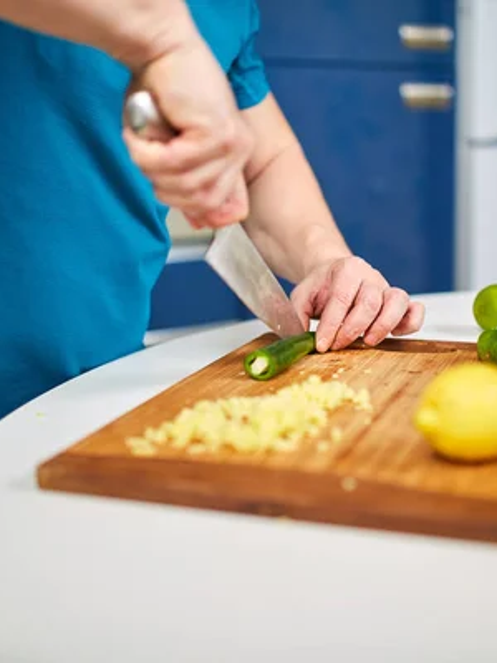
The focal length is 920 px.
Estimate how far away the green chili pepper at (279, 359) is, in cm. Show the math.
Edges: (245, 373), (315, 337)
Real span: about 9.7 cm
Span in the image = sqrt((315 - 245)^2 + (373 - 337)^2) = 79 px
Depth = focal length * real span / span in the image = 920 * 9.7 / 79 = 113.0 cm
